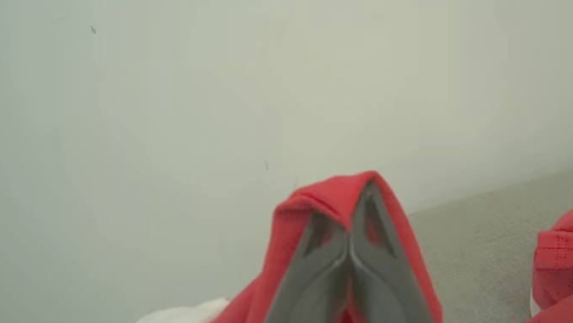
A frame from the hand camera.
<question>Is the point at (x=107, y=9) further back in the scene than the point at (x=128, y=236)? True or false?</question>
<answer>false</answer>
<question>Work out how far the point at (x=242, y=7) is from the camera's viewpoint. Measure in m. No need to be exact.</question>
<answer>I'd say 0.50 metres.</answer>
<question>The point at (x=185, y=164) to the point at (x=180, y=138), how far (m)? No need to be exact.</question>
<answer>Straight line: 0.04 metres.</answer>
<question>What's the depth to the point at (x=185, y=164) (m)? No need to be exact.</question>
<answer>Somewhere near 0.58 metres.</answer>
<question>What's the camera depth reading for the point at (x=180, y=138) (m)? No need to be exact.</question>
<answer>Somewhere near 0.56 metres.</answer>
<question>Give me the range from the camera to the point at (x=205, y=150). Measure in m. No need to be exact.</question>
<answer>Looks like 0.57 metres.</answer>
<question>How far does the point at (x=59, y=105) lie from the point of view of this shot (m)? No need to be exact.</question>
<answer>Around 0.55 metres.</answer>
